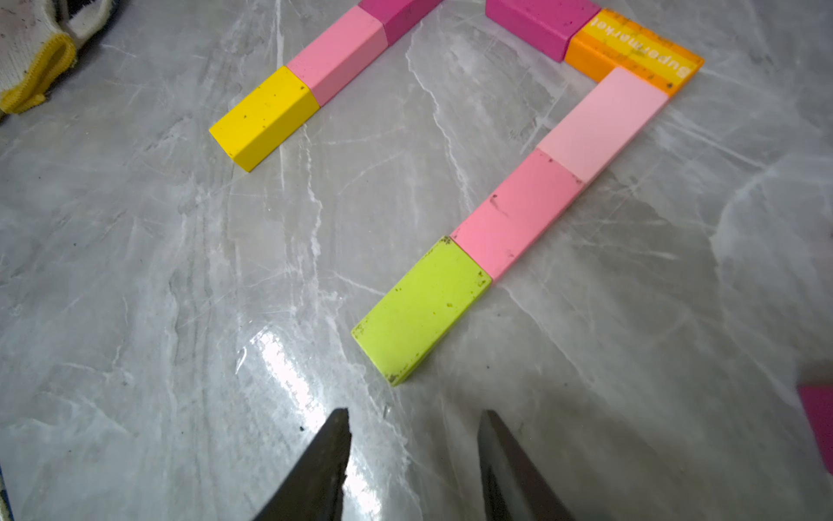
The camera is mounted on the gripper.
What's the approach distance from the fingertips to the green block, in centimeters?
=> 4.3 centimeters
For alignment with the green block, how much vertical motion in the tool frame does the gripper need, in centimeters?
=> 1.1 centimeters up
